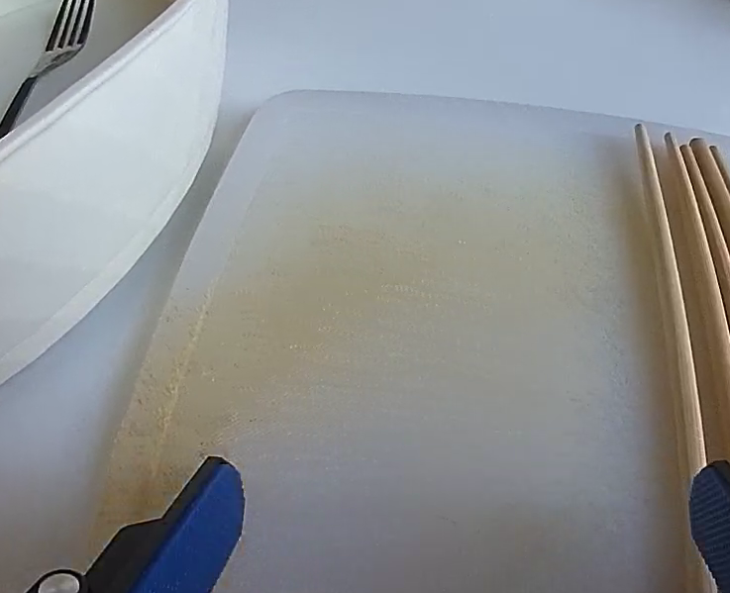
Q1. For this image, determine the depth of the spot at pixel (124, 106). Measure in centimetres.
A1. Close to 13.8 cm.

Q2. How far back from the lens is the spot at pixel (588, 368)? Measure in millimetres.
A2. Around 149 mm.

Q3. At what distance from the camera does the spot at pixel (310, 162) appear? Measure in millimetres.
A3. Roughly 204 mm.

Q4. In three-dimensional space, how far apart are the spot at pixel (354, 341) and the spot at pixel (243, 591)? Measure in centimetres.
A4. I'd say 7.0 cm.

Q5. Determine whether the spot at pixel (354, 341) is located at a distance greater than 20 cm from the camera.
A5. No.

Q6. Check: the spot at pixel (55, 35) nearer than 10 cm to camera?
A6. No.

